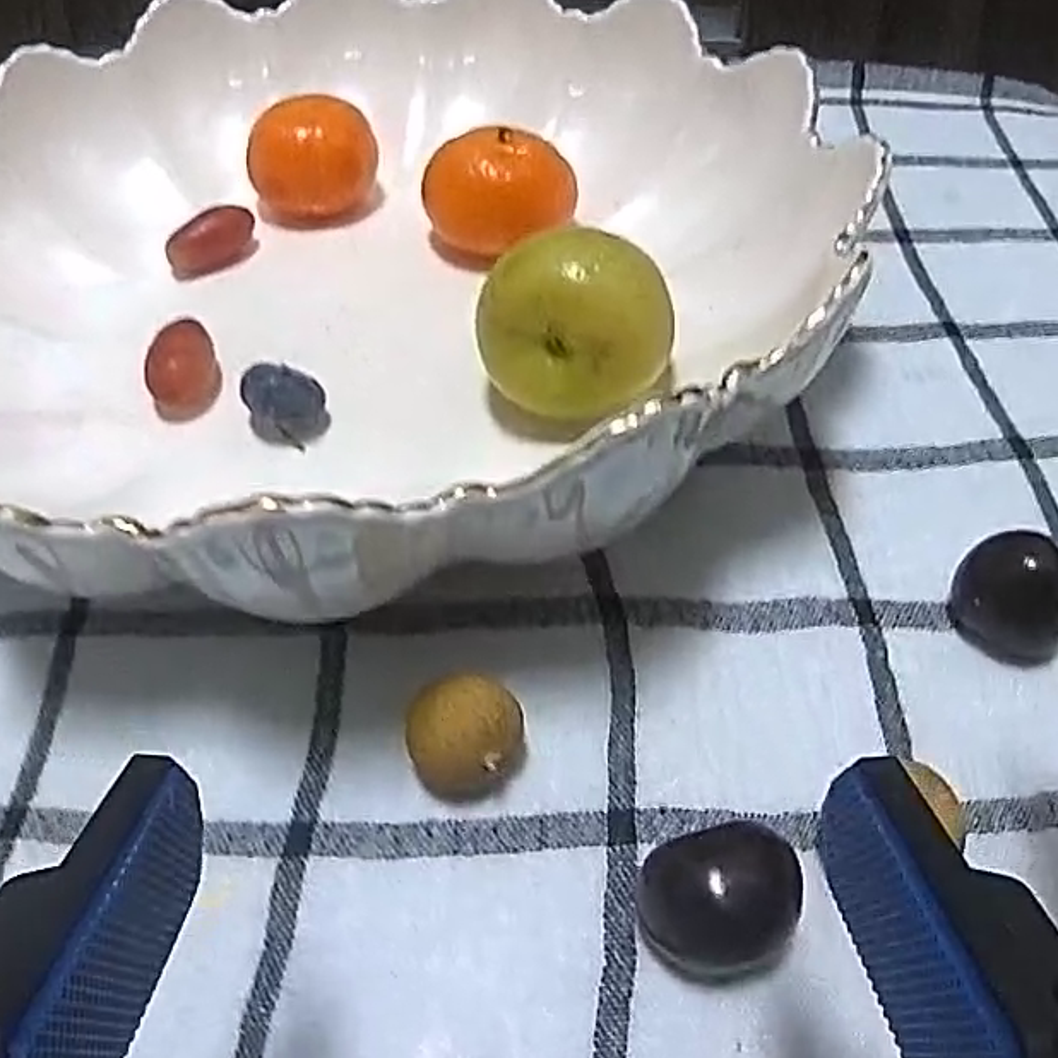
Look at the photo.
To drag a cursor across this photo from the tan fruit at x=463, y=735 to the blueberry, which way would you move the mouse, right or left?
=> left
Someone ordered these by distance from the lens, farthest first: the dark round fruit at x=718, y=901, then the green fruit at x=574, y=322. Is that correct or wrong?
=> wrong
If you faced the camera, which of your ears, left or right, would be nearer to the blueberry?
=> right
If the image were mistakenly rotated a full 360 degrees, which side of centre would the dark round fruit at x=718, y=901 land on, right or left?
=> right
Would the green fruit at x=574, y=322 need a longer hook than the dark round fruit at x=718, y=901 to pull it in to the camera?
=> yes
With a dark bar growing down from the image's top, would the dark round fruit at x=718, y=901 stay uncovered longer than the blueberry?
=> yes
